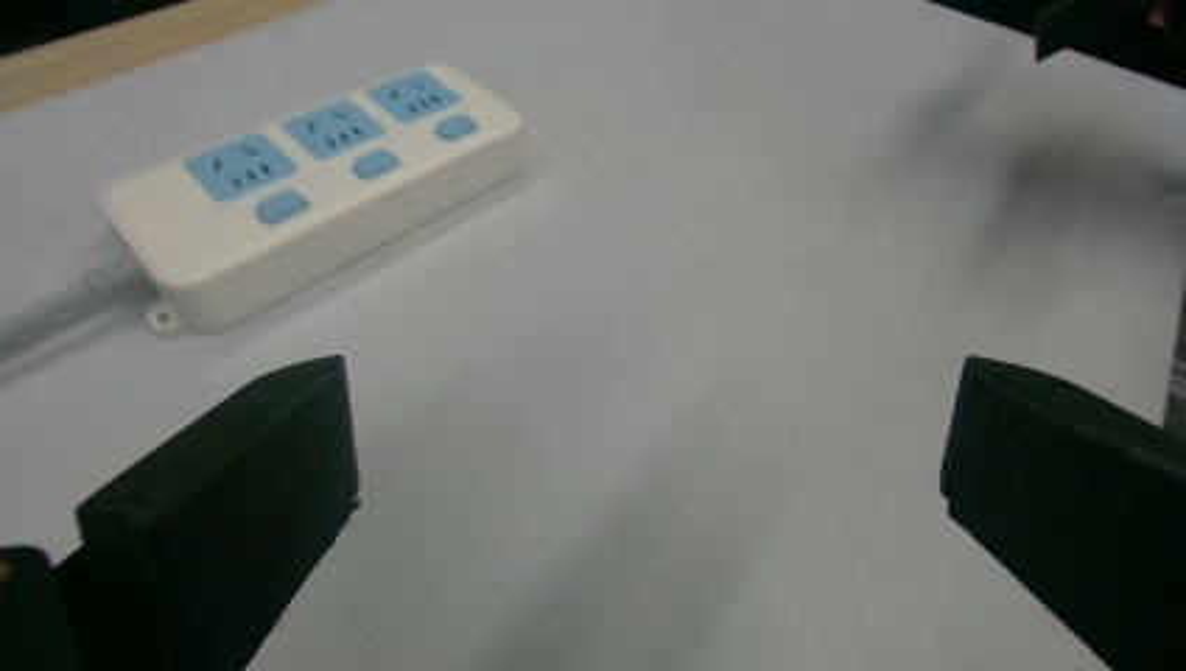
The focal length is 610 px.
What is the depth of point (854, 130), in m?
0.363
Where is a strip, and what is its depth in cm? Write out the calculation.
Position in the image: (314, 191)
Edge pixels: (146, 268), (491, 95)
Apparent span = sqrt((491 - 146)**2 + (268 - 95)**2) = 386 px
Actual span ~ 16.4 cm
Depth = focal length * actual span / apparent span = 610 * 16.4 / 386 = 25.9 cm
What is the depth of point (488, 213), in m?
0.288
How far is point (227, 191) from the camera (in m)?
0.238
